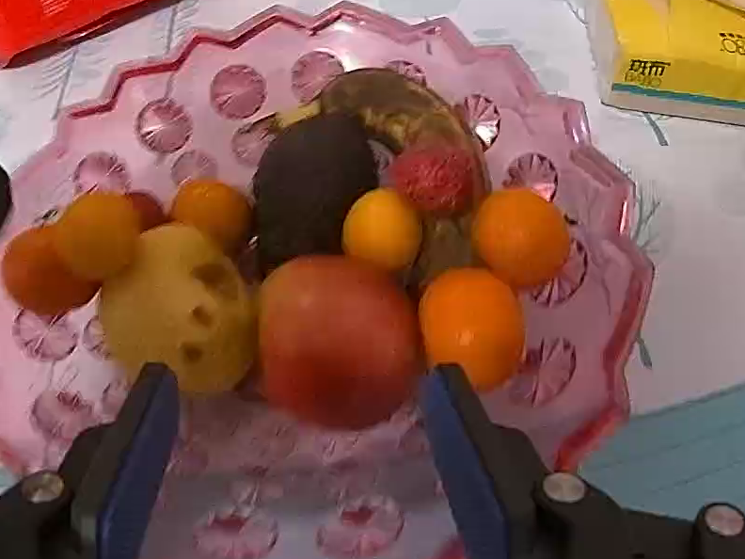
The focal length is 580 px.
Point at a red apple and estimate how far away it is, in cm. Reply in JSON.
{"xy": [337, 336], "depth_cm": 19.0}
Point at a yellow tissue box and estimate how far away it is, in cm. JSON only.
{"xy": [694, 49], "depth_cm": 25.8}
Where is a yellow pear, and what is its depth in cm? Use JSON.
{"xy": [177, 308], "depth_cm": 20.4}
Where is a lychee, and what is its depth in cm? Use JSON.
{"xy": [435, 176], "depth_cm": 21.2}
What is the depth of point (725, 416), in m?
0.198
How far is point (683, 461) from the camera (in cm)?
19.3
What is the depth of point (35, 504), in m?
0.072
